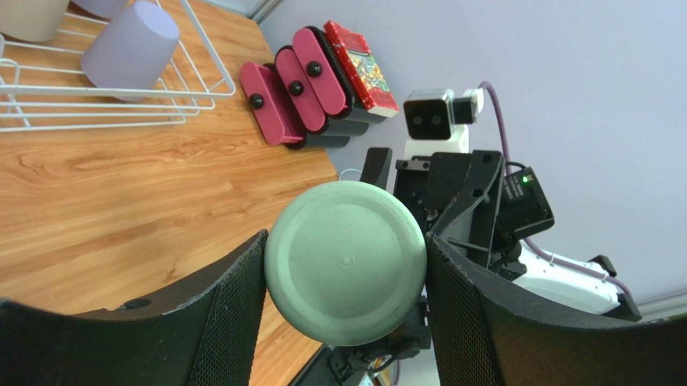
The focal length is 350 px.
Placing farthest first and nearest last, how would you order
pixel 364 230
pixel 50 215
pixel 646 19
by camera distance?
pixel 646 19
pixel 50 215
pixel 364 230

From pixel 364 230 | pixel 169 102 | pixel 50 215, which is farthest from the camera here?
pixel 169 102

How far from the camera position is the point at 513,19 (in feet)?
2.221

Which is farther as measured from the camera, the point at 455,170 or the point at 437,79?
the point at 437,79

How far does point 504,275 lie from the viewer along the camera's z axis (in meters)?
0.386

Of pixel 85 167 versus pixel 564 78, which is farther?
pixel 564 78

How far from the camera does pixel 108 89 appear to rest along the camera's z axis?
360 mm

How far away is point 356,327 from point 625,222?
77.5cm

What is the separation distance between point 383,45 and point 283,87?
25.1cm

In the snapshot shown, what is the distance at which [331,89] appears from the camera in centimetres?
64.4

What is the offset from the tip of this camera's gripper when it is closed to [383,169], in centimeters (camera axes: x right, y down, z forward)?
(3.1, -4.2, 15.7)

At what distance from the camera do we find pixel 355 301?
0.121 m

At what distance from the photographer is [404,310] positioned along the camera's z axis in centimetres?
12.1

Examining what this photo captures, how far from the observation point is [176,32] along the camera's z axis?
0.414 meters

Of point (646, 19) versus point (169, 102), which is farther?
point (646, 19)

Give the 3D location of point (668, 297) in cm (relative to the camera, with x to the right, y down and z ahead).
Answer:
(62.4, 19.7, 67.3)

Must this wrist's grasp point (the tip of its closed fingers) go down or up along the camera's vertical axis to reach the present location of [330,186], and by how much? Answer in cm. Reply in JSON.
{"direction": "up", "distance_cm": 2.3}

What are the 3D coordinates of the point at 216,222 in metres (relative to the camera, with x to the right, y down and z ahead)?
(-0.191, 0.038, 0.503)

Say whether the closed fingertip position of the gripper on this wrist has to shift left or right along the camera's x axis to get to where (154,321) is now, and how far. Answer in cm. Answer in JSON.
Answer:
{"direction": "left", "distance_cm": 3.2}

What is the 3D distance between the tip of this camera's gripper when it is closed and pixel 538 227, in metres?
0.275

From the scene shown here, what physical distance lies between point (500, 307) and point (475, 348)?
18 millimetres

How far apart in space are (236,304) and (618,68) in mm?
789

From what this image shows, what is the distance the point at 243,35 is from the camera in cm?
79.9

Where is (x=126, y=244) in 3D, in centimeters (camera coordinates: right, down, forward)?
(-25.0, 5.5, 39.0)

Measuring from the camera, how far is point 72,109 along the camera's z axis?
0.406m

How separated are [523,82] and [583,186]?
0.241 meters

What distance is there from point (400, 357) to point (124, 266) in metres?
0.421
